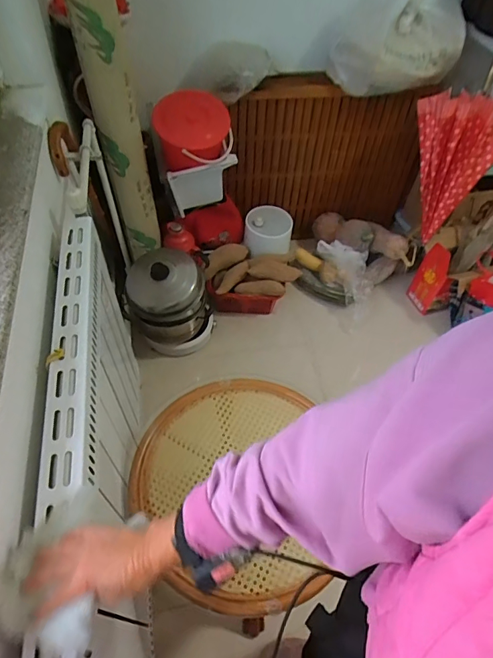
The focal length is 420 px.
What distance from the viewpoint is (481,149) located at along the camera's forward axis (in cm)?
146.7

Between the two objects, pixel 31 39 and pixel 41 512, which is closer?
pixel 41 512

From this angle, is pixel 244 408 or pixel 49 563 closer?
pixel 49 563

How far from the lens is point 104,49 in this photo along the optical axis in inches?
43.23

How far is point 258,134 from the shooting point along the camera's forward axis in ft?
5.330

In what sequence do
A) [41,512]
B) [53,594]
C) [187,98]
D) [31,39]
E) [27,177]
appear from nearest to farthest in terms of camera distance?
[53,594] → [41,512] → [27,177] → [31,39] → [187,98]

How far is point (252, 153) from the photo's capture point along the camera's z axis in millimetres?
1664

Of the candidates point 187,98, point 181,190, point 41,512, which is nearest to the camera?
point 41,512

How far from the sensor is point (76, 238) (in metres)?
0.866

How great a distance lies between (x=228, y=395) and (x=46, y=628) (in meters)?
0.583

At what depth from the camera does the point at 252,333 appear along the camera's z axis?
177.6cm

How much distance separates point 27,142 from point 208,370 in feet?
3.485

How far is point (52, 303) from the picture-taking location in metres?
0.806

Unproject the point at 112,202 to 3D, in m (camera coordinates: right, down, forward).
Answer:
(-0.450, -0.423, 1.406)

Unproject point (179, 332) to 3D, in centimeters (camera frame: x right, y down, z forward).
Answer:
(-24.0, 1.3, 149.8)

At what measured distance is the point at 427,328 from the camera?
1832mm

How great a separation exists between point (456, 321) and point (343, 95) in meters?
1.014

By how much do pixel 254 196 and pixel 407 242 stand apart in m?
0.678

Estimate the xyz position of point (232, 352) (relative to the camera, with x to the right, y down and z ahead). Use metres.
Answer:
(-0.057, 0.097, 1.757)

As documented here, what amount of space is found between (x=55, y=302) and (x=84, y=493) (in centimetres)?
38.5

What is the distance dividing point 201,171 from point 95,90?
0.386 metres

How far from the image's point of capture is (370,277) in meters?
1.891

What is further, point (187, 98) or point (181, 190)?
point (181, 190)
